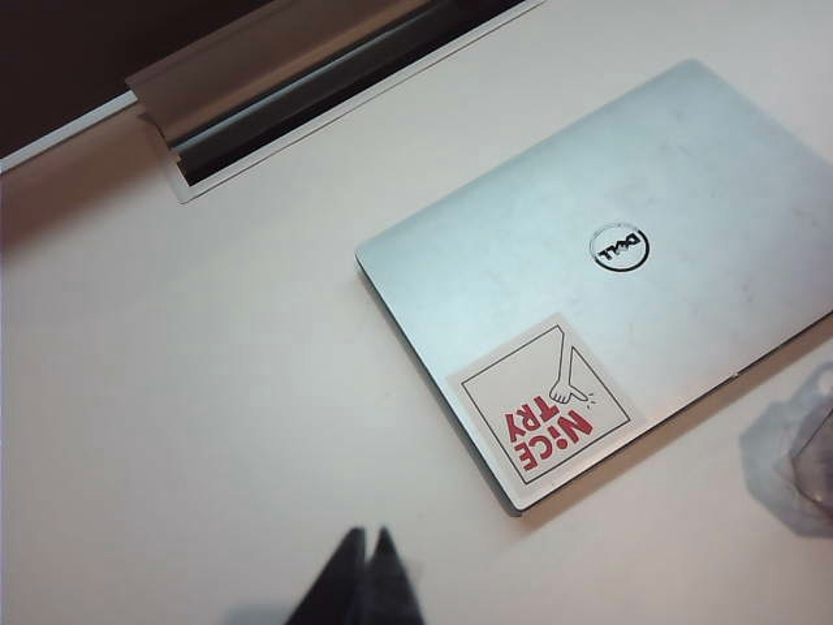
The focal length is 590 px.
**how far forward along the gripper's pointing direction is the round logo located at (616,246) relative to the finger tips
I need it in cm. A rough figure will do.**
33 centimeters

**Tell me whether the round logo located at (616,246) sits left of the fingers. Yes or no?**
No

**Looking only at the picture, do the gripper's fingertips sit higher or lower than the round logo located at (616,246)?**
Lower

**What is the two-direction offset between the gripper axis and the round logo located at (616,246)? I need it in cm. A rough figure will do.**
Right by 14 centimeters, down by 8 centimeters

